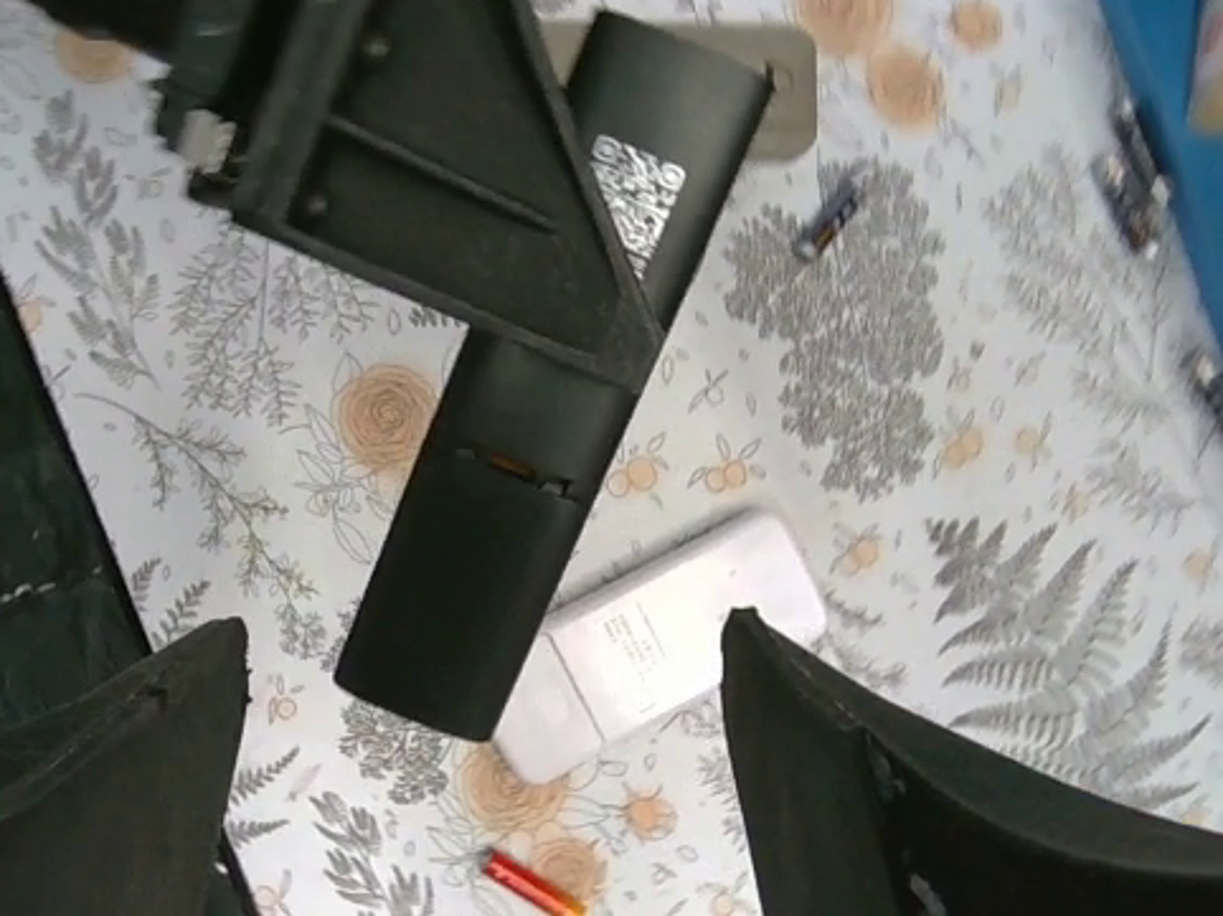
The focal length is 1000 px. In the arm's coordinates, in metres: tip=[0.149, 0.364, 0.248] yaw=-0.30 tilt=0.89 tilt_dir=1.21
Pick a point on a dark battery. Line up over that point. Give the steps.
Dark battery: at (825, 209)
Where the gripper would land: (465, 601)
Offset right in the image ~ 0.144 m
Offset up in the image ~ 0.139 m
Image right, in the arm's axes = (cos(yaw), sin(yaw)) = (cos(-0.30), sin(-0.30)) = (0.955, -0.296)
Image up, in the arm's axes = (-sin(yaw), cos(yaw)) = (0.296, 0.955)
Move = offset right * image right + offset up * image up = 0.144 * (0.955, -0.296) + 0.139 * (0.296, 0.955) = (0.179, 0.090) m
Target = tip + move = (0.149, 0.364) + (0.179, 0.090) = (0.328, 0.454) m
Distance to move = sqrt(0.179**2 + 0.090**2) = 0.200 m
Lined up to begin with (within 0.02 m)? 0.200 >= 0.02, so no
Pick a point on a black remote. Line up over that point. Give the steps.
Black remote: at (518, 478)
Where the gripper would land: (465, 601)
Offset right in the image ~ 0.011 m
Offset up in the image ~ 0.026 m
Image right, in the arm's axes = (cos(yaw), sin(yaw)) = (cos(-0.30), sin(-0.30)) = (0.955, -0.296)
Image up, in the arm's axes = (-sin(yaw), cos(yaw)) = (0.296, 0.955)
Move = offset right * image right + offset up * image up = 0.011 * (0.955, -0.296) + 0.026 * (0.296, 0.955) = (0.018, 0.022) m
Target = tip + move = (0.149, 0.364) + (0.018, 0.022) = (0.167, 0.386) m
Distance to move = sqrt(0.018**2 + 0.022**2) = 0.028 m
Lined up to begin with (within 0.02 m)? 0.028 >= 0.02, so no
